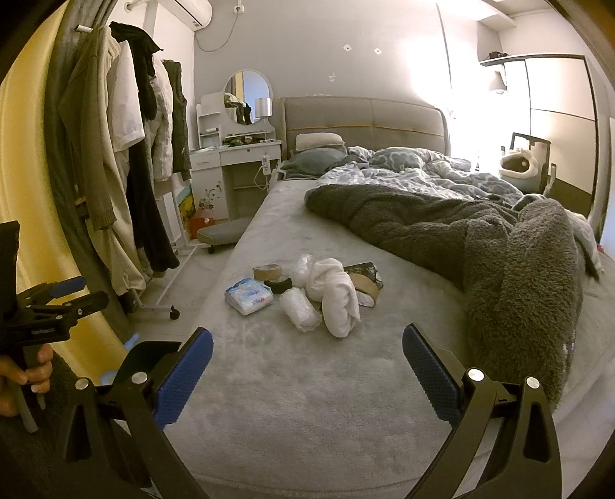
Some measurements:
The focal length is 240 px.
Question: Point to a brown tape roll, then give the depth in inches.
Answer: (266,273), 14.8 inches

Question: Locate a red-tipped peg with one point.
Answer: Not in view

